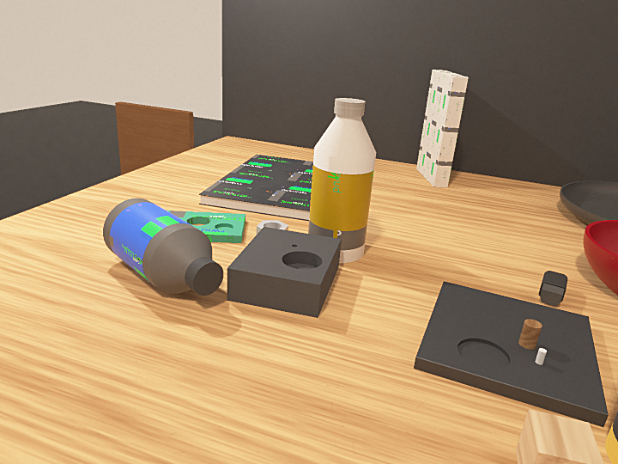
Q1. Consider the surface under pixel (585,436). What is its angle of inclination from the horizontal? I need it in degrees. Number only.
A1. 0

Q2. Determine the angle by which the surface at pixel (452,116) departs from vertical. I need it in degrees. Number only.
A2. 0

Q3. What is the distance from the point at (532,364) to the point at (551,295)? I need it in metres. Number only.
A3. 0.12

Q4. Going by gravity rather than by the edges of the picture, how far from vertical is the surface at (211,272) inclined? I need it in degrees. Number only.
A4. 0

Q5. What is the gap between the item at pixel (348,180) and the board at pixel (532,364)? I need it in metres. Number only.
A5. 0.10

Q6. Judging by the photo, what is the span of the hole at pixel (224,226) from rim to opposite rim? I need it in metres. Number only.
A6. 0.02

